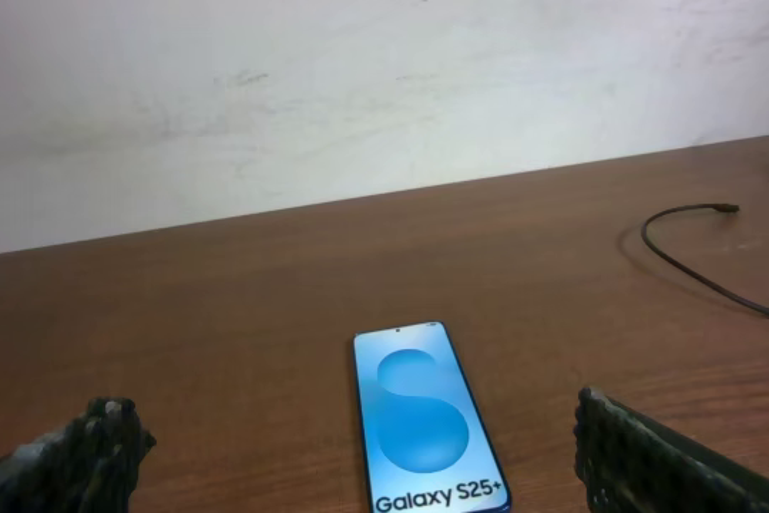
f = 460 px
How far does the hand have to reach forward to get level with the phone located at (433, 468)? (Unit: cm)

11.6 centimeters

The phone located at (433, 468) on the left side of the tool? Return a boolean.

False

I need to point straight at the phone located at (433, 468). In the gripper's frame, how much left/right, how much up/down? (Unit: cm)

Right 4.2 centimeters, down 15.6 centimeters

